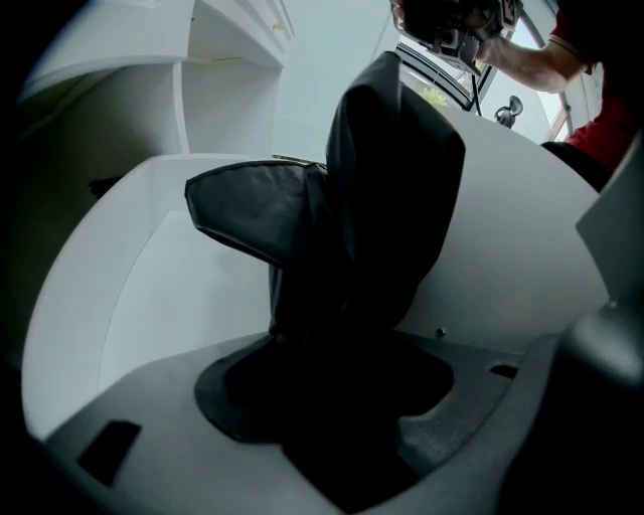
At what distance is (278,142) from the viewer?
0.83 m

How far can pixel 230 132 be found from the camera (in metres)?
0.51

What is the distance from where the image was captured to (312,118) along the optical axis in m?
0.73

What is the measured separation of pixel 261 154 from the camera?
0.62m

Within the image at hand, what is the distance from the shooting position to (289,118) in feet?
2.37

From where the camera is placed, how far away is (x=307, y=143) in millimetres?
853

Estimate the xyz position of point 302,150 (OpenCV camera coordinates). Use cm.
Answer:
(-14.1, -71.4, 88.5)

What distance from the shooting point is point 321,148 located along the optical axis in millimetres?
884

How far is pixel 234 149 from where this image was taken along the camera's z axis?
22.37 inches
